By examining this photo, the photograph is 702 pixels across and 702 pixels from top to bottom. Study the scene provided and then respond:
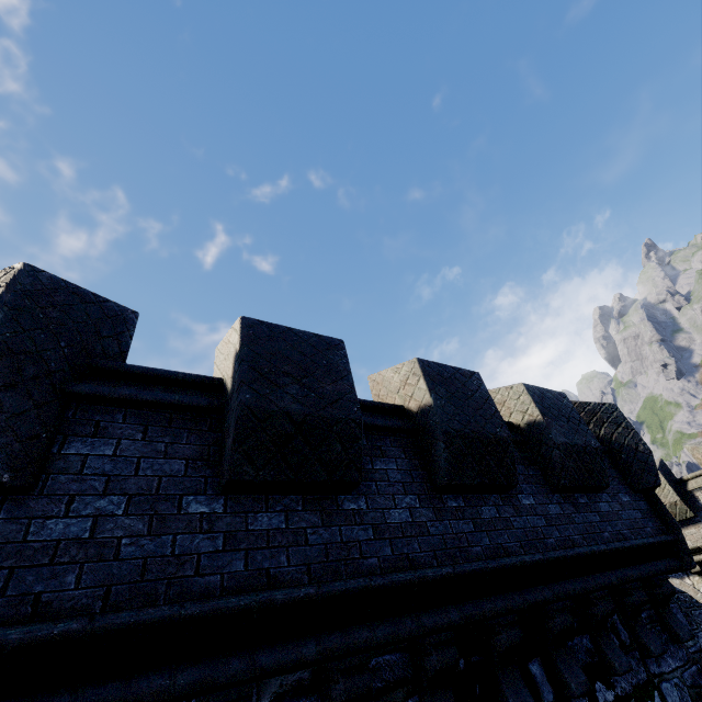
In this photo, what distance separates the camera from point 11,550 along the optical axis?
89.7 inches

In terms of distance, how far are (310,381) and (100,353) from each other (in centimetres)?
209

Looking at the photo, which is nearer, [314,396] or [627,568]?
[314,396]

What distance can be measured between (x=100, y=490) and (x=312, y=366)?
214 cm

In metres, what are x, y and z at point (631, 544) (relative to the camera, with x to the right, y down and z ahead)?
(4.48, 3.09, 5.61)

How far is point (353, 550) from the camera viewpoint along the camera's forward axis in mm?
3393

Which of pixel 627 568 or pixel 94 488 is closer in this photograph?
pixel 94 488

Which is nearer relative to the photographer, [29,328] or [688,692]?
[29,328]

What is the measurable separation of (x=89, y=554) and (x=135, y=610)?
1.65 feet

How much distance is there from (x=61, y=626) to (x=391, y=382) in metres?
4.32

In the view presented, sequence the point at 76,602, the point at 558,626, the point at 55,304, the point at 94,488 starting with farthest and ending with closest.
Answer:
the point at 558,626 > the point at 55,304 > the point at 94,488 > the point at 76,602

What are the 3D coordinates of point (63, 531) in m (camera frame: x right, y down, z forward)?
(-2.02, 1.26, 2.46)

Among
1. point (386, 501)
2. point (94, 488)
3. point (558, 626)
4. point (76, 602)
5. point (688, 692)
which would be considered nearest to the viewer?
point (76, 602)

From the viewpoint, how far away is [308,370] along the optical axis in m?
3.88

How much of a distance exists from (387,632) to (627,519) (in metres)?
5.45

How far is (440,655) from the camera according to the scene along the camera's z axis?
3.30 metres

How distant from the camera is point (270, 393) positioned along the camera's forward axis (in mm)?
3428

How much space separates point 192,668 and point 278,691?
0.89m

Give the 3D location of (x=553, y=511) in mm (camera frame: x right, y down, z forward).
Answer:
(3036, 2411, 5266)

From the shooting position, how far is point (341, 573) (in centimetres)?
320

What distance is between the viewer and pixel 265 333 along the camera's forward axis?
391cm

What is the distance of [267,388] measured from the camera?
11.3 feet

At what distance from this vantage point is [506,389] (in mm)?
6590
